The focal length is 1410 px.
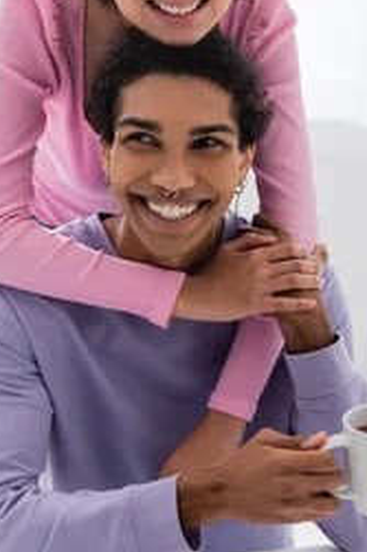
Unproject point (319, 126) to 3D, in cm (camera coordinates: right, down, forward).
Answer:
(34, -37, 349)

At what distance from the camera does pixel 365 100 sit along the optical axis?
11.4 ft

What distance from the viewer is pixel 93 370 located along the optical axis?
4.92ft

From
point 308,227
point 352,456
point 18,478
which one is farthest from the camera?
point 308,227

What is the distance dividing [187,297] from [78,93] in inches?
16.1

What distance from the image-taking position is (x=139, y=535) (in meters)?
1.26

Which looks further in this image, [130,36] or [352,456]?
[130,36]

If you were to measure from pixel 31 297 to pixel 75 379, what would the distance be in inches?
4.0

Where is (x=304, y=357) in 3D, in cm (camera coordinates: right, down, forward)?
(13, 8, 146)

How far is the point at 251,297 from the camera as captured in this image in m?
1.45

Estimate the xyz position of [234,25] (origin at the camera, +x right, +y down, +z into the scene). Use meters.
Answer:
(0.06, -0.31, 1.76)

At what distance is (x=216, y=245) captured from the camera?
61.9 inches

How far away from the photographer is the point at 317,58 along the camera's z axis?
3453 millimetres

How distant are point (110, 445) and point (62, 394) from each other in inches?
3.5

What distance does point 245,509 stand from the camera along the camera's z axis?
4.10ft

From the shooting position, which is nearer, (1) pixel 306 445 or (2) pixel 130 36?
(1) pixel 306 445

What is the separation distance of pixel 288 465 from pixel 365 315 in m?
2.39

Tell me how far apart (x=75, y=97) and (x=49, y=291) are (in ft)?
1.17

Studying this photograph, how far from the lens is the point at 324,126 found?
349 centimetres

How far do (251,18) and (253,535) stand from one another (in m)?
0.64

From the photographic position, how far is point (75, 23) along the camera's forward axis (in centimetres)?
175

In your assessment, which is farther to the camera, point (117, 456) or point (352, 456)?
point (117, 456)

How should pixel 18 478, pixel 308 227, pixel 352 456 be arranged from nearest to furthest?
pixel 352 456 < pixel 18 478 < pixel 308 227
